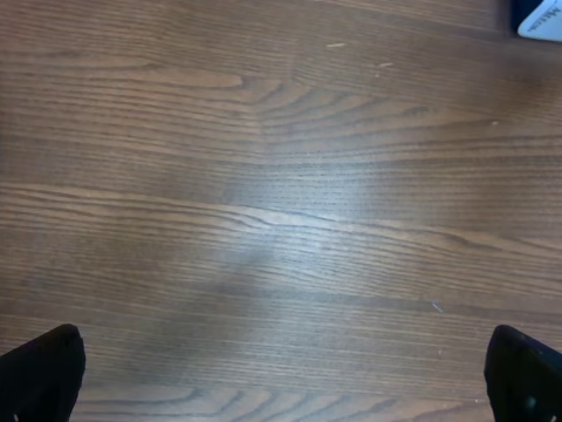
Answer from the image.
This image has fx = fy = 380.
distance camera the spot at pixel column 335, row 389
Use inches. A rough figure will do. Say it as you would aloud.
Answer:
fourteen inches
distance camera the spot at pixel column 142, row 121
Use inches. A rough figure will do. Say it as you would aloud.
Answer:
fourteen inches
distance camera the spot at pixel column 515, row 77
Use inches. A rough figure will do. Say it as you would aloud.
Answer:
sixteen inches
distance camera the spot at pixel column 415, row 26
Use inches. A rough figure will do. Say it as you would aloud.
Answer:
fifteen inches
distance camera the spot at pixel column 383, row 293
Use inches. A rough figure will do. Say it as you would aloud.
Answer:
fourteen inches
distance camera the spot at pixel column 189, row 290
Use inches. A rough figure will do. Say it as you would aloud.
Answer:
thirteen inches
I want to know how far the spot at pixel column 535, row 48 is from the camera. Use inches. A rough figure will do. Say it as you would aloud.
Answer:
sixteen inches
